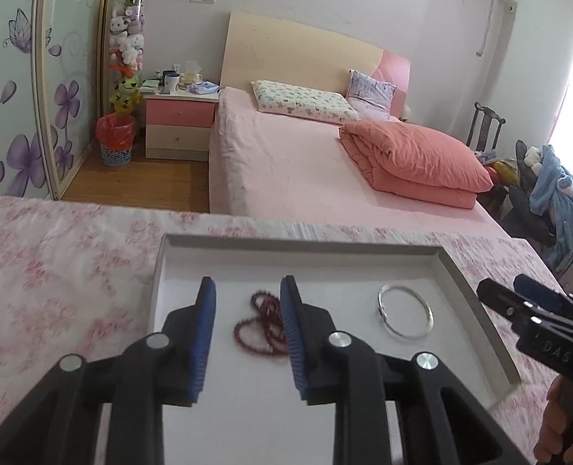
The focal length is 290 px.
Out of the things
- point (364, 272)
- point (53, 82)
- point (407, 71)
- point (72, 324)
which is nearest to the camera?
point (72, 324)

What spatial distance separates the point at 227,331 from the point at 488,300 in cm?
20.1

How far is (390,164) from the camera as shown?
3.568ft

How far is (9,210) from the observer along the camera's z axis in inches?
9.07

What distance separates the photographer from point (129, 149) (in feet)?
5.25

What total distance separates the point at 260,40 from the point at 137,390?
2.08 meters

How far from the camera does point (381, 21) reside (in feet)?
5.73

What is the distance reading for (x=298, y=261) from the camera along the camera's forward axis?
28.5 centimetres

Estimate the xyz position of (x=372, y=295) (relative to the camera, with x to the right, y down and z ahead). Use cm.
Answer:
(8.9, 6.5, 29.0)

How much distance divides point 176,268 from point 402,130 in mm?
1273

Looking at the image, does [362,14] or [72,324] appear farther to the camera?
[362,14]

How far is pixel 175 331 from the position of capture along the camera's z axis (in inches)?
3.13

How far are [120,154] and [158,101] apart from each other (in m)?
0.41

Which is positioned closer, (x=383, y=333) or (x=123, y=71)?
(x=383, y=333)

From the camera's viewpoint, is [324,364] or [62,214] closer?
[324,364]

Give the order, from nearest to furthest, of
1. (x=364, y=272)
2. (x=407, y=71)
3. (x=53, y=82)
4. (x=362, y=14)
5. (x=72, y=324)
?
(x=72, y=324) → (x=364, y=272) → (x=53, y=82) → (x=362, y=14) → (x=407, y=71)

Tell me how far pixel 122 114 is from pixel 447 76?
2.76 metres

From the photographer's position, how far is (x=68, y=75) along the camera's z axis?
108.1cm

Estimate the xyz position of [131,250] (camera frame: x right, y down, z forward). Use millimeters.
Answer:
(-148, 19, 254)

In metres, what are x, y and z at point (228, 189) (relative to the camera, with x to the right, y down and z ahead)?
(-0.200, -0.149, 1.001)

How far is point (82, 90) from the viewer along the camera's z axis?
4.292 feet

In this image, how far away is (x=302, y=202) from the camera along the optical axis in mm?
982

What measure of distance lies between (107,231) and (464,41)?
121.82 inches
